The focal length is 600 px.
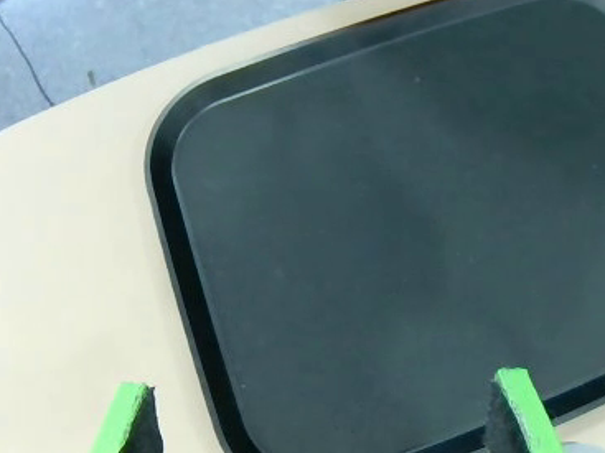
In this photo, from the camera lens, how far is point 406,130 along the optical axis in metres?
0.351

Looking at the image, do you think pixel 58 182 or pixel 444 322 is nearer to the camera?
pixel 444 322

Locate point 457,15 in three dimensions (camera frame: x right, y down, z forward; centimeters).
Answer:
(10.1, -13.9, 36.6)

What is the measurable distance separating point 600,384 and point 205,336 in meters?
0.223

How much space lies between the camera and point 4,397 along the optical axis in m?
0.340

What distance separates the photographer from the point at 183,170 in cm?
36.1

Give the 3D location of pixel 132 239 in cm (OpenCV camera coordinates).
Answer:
(-10.4, 0.8, 35.8)

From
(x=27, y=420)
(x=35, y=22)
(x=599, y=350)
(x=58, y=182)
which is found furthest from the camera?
(x=35, y=22)

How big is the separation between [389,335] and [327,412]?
5.5cm

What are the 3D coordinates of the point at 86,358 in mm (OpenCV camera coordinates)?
(-131, 80, 341)

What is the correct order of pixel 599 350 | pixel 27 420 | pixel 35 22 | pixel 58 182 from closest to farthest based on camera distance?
pixel 599 350
pixel 27 420
pixel 58 182
pixel 35 22

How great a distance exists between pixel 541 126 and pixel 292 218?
6.38 inches

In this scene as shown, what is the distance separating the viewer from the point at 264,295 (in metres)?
0.335

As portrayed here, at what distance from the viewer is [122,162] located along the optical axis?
0.372 metres

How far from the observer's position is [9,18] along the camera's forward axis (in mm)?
1529

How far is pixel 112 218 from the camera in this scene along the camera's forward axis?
0.363 meters

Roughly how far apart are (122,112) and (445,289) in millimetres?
235

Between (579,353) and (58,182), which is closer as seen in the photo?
(579,353)

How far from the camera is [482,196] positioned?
335 mm

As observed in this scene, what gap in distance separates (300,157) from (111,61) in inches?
48.82

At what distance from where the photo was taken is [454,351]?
31.4 cm

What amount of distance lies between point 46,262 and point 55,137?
8.7 centimetres
